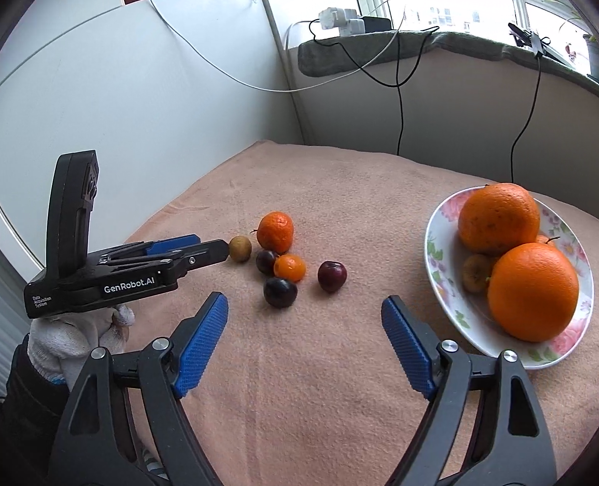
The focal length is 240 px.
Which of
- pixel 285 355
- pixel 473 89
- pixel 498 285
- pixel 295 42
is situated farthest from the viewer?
pixel 295 42

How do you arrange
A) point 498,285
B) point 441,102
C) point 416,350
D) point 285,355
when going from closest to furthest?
point 416,350 → point 498,285 → point 285,355 → point 441,102

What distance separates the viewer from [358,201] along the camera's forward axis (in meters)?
0.256

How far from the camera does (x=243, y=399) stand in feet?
0.453

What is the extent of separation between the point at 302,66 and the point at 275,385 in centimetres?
54.8

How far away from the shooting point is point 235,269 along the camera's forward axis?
9.12 inches

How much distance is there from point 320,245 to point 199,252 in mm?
113

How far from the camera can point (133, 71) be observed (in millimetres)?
219

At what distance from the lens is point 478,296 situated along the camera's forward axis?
13.7cm

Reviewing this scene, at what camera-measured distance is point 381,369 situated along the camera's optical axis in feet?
0.436

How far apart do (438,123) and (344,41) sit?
23.6 centimetres

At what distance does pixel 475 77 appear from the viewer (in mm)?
227

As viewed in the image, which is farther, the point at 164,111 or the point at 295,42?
the point at 295,42

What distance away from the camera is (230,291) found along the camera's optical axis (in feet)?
0.694

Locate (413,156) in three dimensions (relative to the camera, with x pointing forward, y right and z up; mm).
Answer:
(409, 227, 170)

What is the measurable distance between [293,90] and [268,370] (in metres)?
0.562

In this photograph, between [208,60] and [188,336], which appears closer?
[188,336]

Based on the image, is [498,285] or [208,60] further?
[208,60]

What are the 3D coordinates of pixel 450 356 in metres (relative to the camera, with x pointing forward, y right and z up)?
(0.063, 0.052, -0.040)

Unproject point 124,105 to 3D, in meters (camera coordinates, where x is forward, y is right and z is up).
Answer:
(0.235, -0.264, 0.202)

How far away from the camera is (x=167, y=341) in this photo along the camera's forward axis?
7.2 centimetres

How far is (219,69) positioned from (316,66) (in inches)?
7.92
